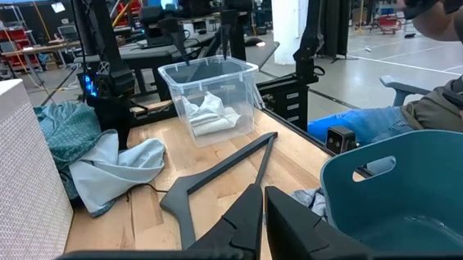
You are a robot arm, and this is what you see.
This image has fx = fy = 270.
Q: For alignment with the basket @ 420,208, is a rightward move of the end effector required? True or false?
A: true
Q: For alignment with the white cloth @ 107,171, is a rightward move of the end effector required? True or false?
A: false
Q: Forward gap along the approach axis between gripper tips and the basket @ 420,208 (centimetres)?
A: approx. 20.8 centimetres
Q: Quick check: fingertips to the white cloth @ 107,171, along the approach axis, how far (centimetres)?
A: approx. 31.0 centimetres
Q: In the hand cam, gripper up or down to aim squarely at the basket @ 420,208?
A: down
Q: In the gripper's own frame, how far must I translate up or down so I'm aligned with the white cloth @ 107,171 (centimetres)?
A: down by 13.2 centimetres
